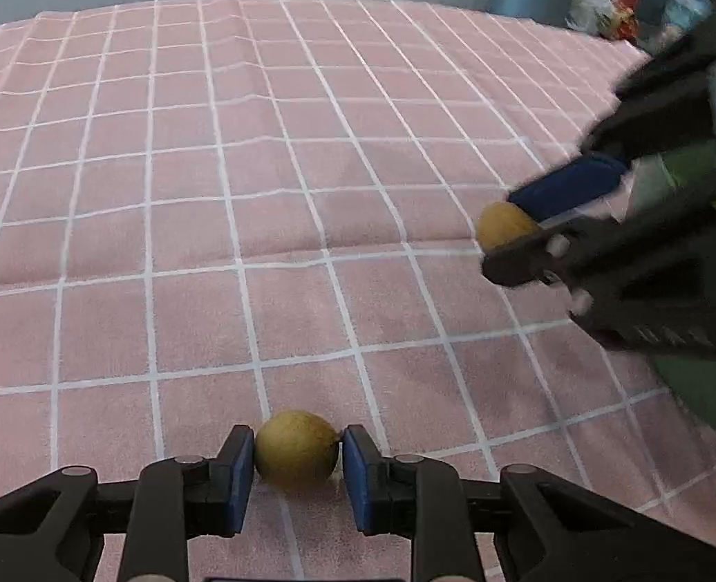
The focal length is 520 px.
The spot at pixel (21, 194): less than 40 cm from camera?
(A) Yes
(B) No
A
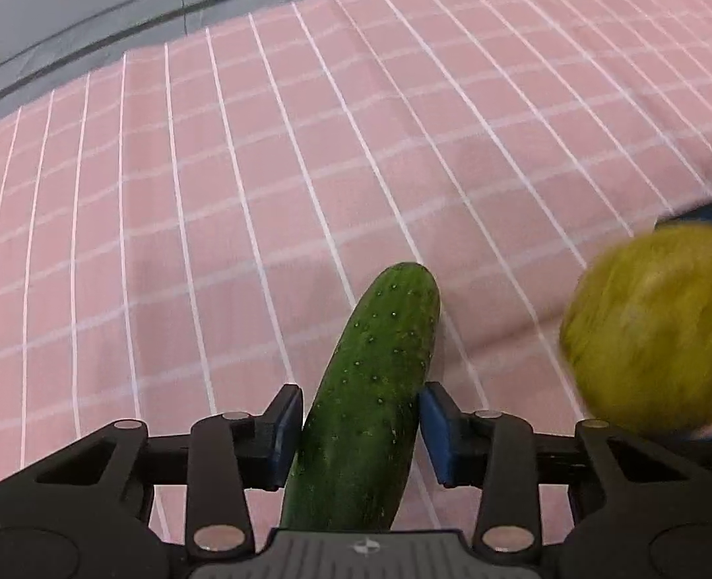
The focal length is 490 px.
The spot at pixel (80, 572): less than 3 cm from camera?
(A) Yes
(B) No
B
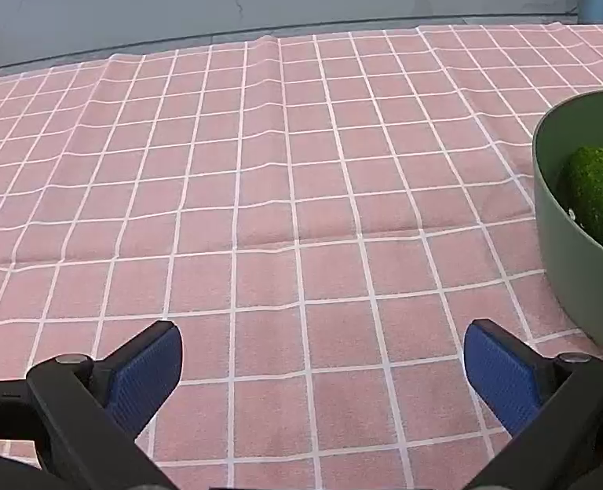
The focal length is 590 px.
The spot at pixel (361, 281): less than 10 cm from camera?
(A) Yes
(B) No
B
